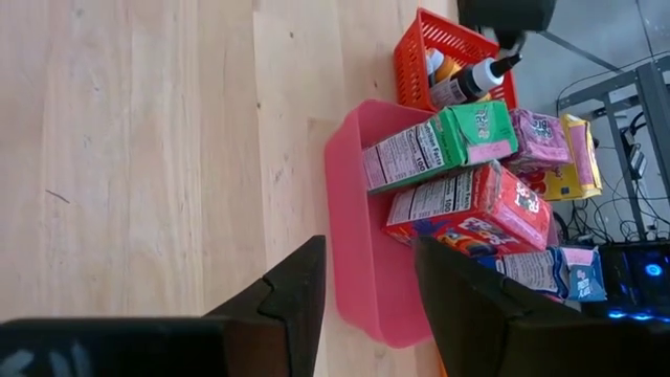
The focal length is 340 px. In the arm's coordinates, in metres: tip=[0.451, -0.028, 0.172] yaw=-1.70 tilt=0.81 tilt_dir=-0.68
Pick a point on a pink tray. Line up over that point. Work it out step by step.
Pink tray: at (355, 231)
Spot straight below the gripper: (240, 275)
Gap right in the picture ≈ 0.072 m
Gap up in the picture ≈ 0.033 m
Picture right, in the arm's axes = (cos(yaw), sin(yaw)) = (cos(-1.70), sin(-1.70)) = (-0.129, -0.992)
Picture up, in the arm's axes = (-sin(yaw), cos(yaw)) = (0.992, -0.129)
Move = gap right × picture right + gap up × picture up = 0.072 × (-0.129, -0.992) + 0.033 × (0.992, -0.129) = (0.023, -0.076) m
New position = tip + move = (0.451, -0.028) + (0.023, -0.076) = (0.474, -0.104) m
Distance to move = √(0.023² + (-0.076)²) = 0.079 m
Lined up before the move (within 0.02 m)? 0.079 ≥ 0.02, so no
